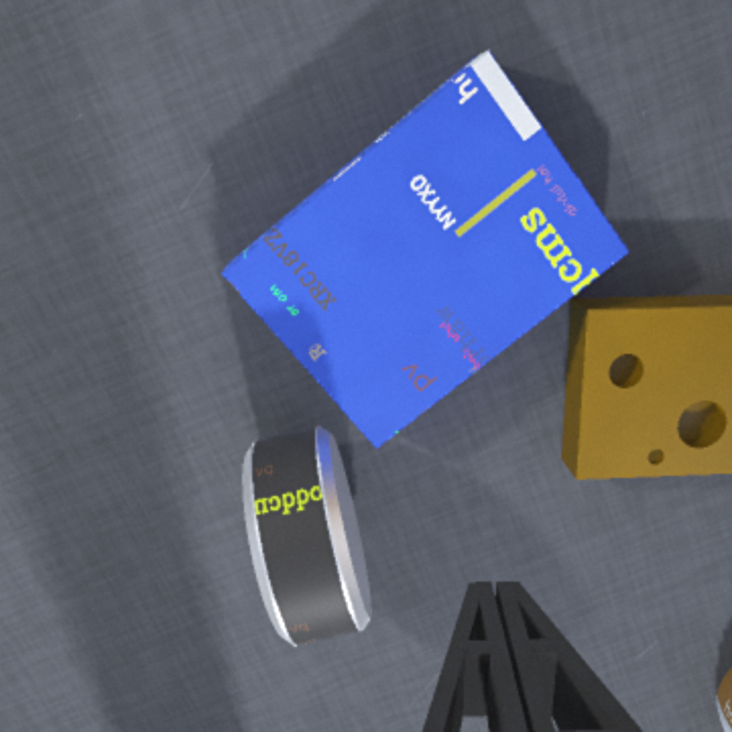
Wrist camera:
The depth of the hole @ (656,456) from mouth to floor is 4 millimetres.
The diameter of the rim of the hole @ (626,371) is 15 millimetres.
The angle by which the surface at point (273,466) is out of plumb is 22°.
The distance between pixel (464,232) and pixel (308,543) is 133 millimetres.
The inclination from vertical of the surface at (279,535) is 61°.
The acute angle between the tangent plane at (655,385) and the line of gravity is 90°.
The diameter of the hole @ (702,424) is 23 millimetres.
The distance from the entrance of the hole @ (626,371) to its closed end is 9 millimetres.
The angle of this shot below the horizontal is 74°.
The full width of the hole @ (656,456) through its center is 8 millimetres.
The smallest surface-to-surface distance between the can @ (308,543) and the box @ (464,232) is 10 millimetres.
